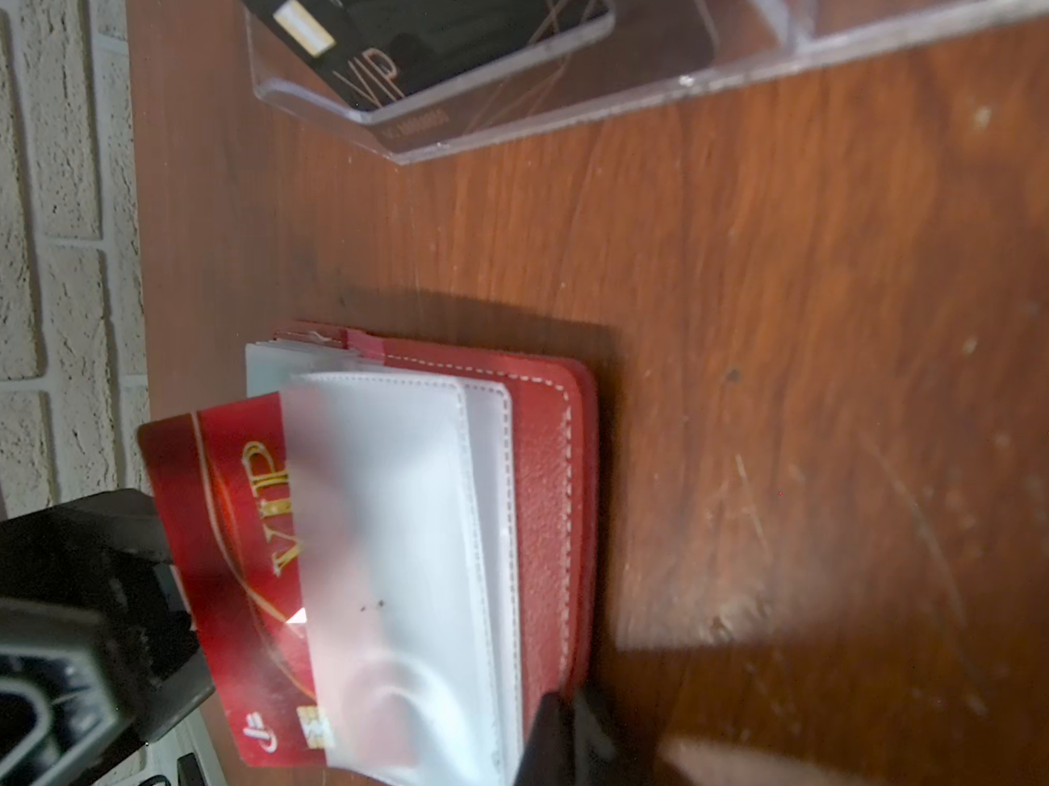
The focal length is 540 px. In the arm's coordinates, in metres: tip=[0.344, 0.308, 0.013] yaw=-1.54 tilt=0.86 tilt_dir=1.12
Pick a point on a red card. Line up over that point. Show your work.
Red card: at (221, 559)
Spot straight below the gripper: (587, 705)
Gap right in the picture ~ -0.080 m
Gap up in the picture ~ 0.015 m
Picture right, in the arm's axes = (cos(yaw), sin(yaw)) = (cos(-1.54), sin(-1.54)) = (0.031, -1.000)
Picture up, in the arm's axes = (-sin(yaw), cos(yaw)) = (1.000, 0.031)
Move = gap right * picture right + gap up * picture up = -0.080 * (0.031, -1.000) + 0.015 * (1.000, 0.031) = (0.013, 0.080) m
New position = tip + move = (0.344, 0.308) + (0.013, 0.080) = (0.357, 0.388) m
Distance to move = sqrt(0.013**2 + 0.080**2) = 0.081 m
Lined up already (within 0.02 m)? 0.081 >= 0.02, so no
